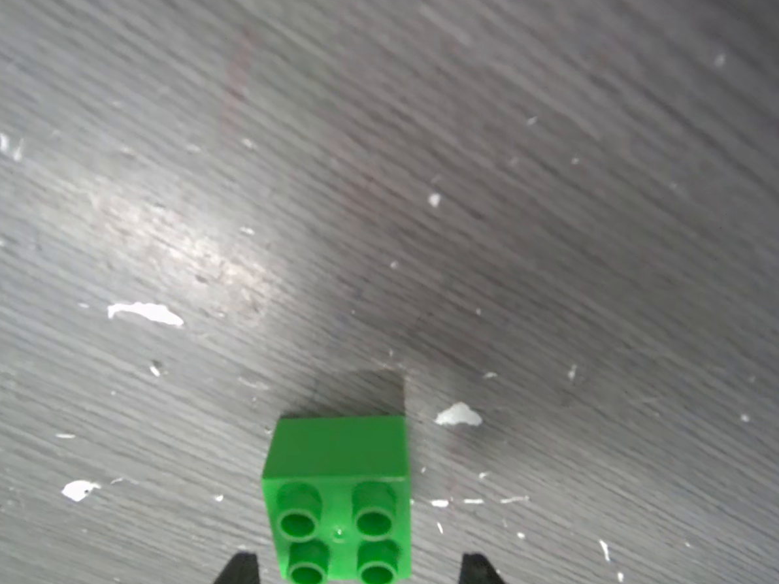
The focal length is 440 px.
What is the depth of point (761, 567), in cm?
12.8
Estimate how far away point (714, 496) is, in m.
0.116
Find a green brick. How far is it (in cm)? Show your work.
Position in the image: (337, 463)
Opposite edges: (266, 503), (408, 502)
Apparent size = √((408 − 266)² + (503 − 502)²) = 142 px
Physical size ≈ 3.1 cm
Depth = focal length × physical size ÷ apparent size = 440 × 3.1 ÷ 142 = 9.6 cm
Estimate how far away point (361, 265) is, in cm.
8.9
